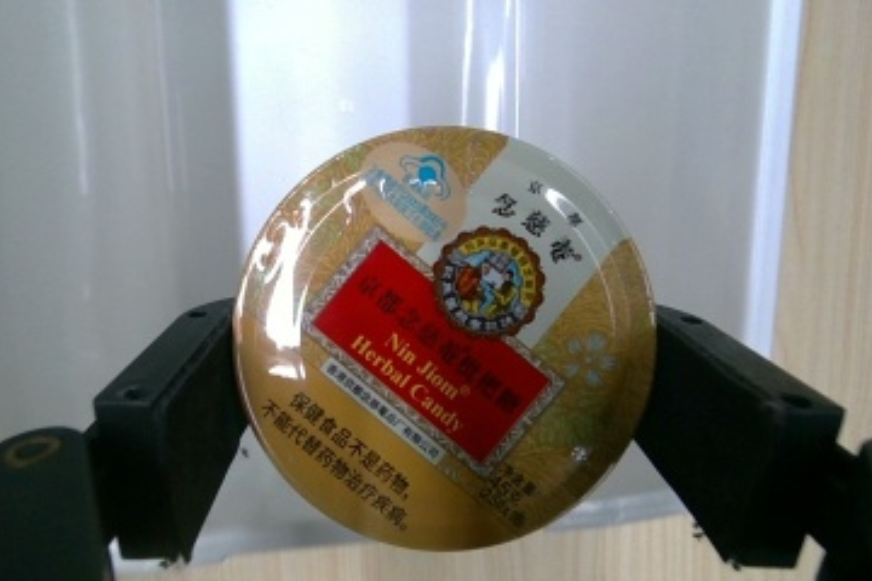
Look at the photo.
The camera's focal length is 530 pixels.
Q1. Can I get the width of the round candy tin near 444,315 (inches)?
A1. roughly 2.6 in

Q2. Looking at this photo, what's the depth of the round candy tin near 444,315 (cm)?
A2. roughly 8.1 cm

